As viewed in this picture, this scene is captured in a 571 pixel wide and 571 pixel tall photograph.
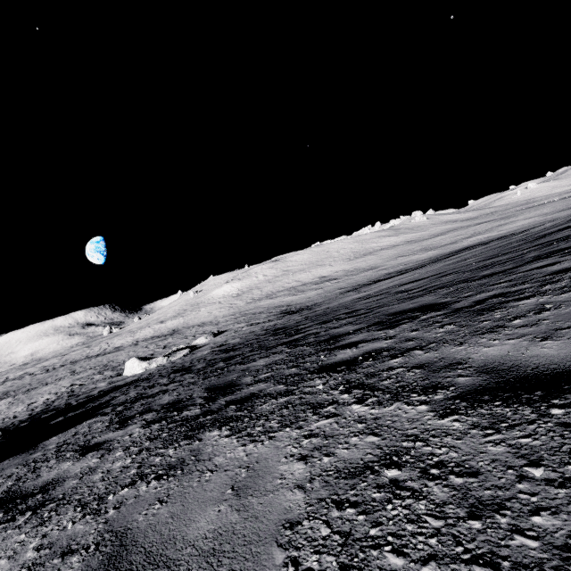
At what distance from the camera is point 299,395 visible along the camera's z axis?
3.20m

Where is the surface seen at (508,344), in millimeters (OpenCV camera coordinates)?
(2011, 534, 2568)

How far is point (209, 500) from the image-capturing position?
73.2 inches

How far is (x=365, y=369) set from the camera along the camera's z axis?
327 centimetres

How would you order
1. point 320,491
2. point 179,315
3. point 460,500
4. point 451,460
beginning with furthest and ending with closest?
point 179,315 > point 320,491 > point 451,460 > point 460,500

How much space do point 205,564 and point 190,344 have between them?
88.5ft

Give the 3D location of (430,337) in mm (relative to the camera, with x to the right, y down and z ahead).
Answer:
(1822, 656, 3588)

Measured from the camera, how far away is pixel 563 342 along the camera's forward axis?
227 centimetres

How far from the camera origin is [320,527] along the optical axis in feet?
4.41

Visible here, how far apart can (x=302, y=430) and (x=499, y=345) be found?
6.39ft

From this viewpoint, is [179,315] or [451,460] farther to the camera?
[179,315]

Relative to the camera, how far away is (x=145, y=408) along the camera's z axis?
5680 mm

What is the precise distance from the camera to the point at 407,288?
10.6 metres

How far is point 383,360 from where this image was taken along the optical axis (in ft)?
11.0

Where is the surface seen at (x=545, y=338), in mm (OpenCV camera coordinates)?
(2219, 453, 2436)

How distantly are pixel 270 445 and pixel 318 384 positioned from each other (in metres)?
1.20

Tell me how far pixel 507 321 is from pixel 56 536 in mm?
4484

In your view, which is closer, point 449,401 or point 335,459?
point 335,459

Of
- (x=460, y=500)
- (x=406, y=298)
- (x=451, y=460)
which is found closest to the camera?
(x=460, y=500)

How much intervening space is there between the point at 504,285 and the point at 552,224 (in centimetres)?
1690

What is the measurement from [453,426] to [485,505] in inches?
23.7

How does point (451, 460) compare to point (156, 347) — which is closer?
point (451, 460)

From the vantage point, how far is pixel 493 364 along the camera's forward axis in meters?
2.31
